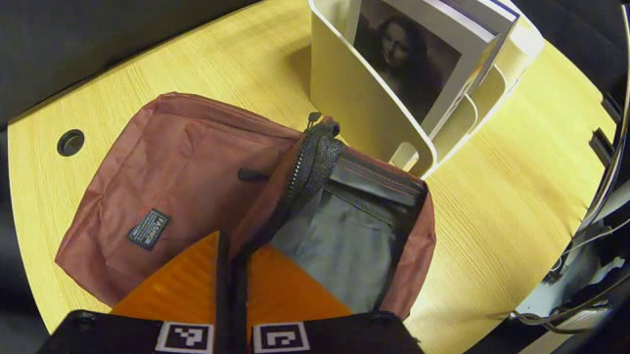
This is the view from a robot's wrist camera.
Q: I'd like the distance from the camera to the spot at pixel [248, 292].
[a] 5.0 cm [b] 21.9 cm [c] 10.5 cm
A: [c]
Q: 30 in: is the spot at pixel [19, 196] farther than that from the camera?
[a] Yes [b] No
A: [b]
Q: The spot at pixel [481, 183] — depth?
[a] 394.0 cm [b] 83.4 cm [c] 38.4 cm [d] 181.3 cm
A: [c]
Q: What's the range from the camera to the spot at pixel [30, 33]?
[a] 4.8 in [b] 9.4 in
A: [b]
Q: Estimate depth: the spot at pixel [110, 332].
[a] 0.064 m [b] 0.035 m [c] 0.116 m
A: [a]
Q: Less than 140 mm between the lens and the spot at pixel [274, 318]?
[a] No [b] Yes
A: [b]
